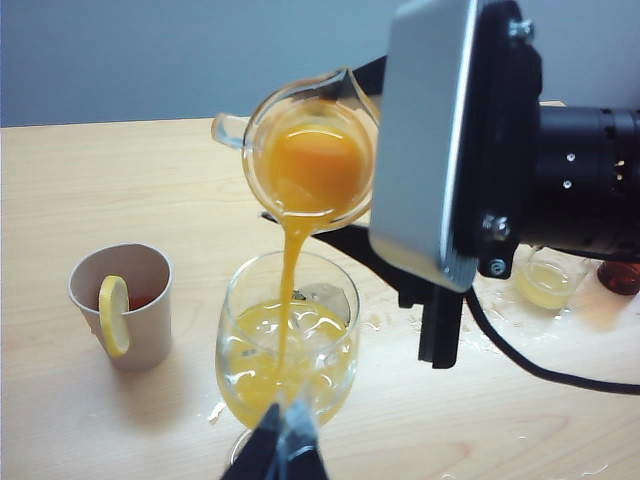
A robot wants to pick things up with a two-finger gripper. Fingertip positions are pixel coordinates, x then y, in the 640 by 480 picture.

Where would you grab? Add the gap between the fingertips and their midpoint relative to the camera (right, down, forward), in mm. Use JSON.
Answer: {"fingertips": [[59, 288], [180, 269]], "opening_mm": 86, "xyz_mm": [-159, 29, 352]}

